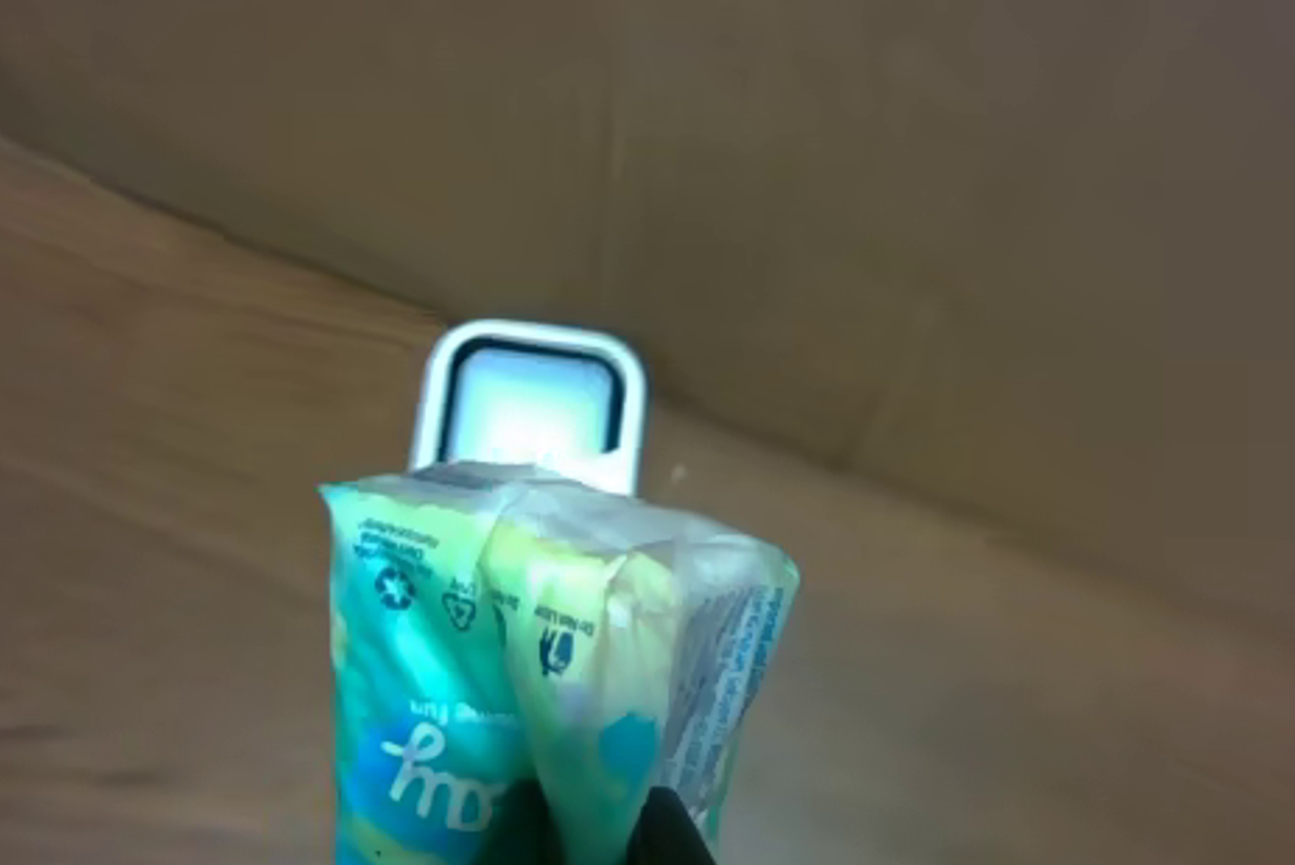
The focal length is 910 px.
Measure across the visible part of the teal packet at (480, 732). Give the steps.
Physical size ≈ 4.8 cm
Opposite edges: (336, 737), (739, 724)
Size in pixels = √((739 − 336)² + (737 − 724)²) = 403 px
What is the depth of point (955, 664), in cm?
41.5
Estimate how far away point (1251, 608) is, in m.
0.418
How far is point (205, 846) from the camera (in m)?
0.347
